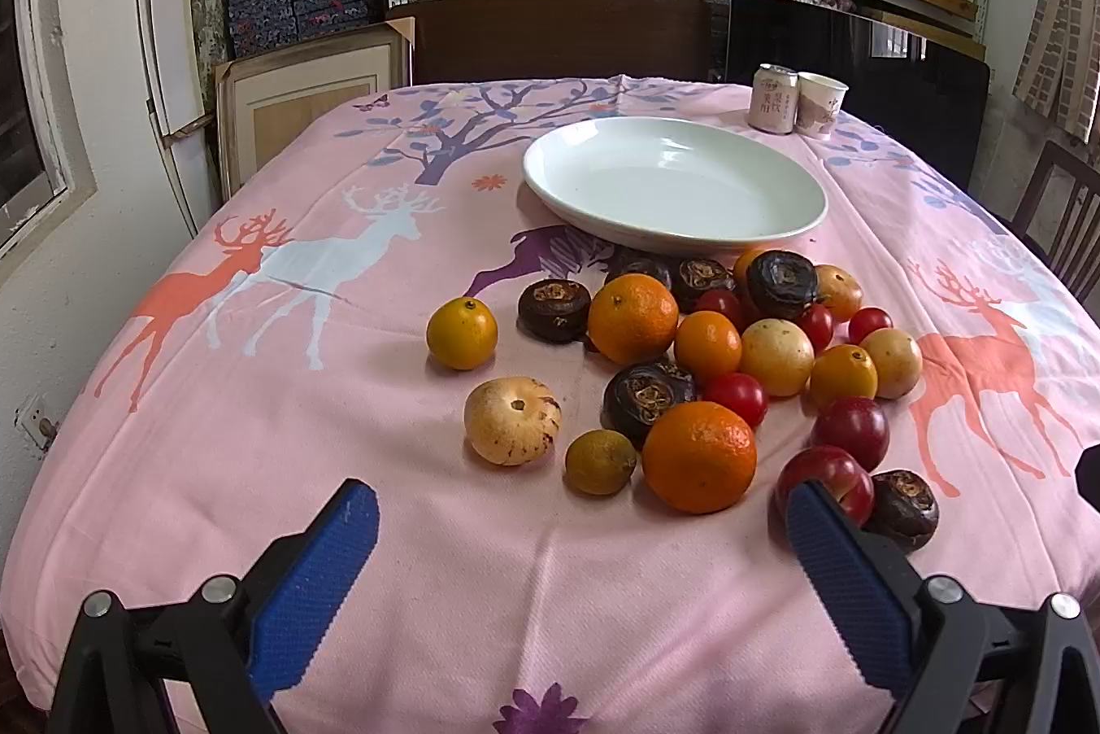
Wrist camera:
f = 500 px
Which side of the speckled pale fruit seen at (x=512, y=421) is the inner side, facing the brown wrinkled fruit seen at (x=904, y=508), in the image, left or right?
right
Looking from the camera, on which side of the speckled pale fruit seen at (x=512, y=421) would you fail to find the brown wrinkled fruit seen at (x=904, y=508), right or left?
left
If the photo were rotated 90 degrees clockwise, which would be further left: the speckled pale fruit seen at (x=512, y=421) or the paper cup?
the speckled pale fruit
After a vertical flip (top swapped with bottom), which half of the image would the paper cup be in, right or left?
right
